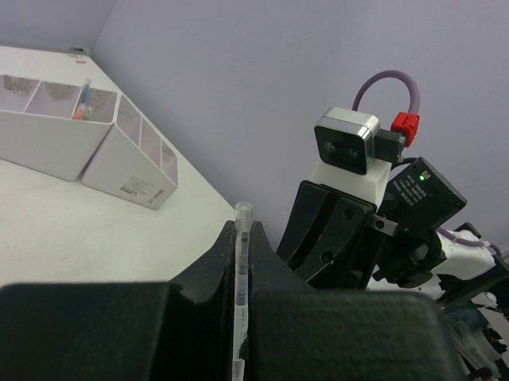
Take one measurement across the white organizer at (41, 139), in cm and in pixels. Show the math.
Physical size: about 13.8 cm
Edge pixels: (46, 172), (60, 83)
Apparent size = sqrt((60 - 46)^2 + (172 - 83)^2) = 90 px
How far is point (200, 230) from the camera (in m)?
0.630
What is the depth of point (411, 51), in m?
0.603
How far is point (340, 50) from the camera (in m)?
0.640
